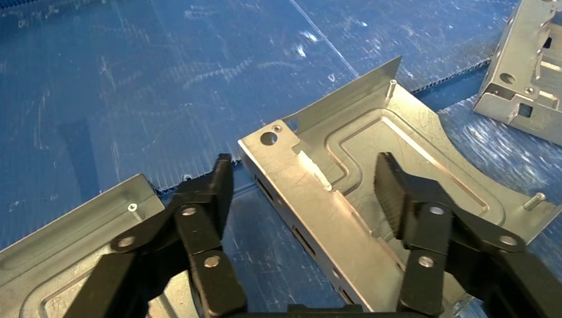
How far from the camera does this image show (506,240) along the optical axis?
10.0cm

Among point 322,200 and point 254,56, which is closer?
point 322,200

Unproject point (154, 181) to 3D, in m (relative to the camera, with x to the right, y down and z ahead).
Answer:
(-0.064, 0.011, 0.169)

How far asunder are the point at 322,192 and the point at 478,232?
0.186ft

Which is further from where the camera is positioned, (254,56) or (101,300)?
(254,56)

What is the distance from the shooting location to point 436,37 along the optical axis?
0.232 m

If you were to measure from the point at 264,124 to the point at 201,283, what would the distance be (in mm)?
114

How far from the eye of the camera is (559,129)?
173 millimetres

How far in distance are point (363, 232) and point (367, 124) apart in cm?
7.6

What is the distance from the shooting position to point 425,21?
0.788 ft

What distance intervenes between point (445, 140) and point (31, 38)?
27.0 cm

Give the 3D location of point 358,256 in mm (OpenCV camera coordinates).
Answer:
(28, 36, 122)

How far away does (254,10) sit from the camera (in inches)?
9.52

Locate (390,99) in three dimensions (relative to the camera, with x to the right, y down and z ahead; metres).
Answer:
(0.063, -0.034, 0.191)

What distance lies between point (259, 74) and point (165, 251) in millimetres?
131

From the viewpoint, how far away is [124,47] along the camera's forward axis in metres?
0.220

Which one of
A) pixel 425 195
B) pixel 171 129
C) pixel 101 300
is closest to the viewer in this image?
pixel 101 300

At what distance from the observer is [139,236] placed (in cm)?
10.7

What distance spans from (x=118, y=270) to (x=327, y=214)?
75 mm

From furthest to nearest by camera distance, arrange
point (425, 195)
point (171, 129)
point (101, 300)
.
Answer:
point (171, 129)
point (425, 195)
point (101, 300)

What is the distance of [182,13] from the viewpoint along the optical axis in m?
0.239

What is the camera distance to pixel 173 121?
0.618 ft

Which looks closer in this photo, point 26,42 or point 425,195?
point 425,195
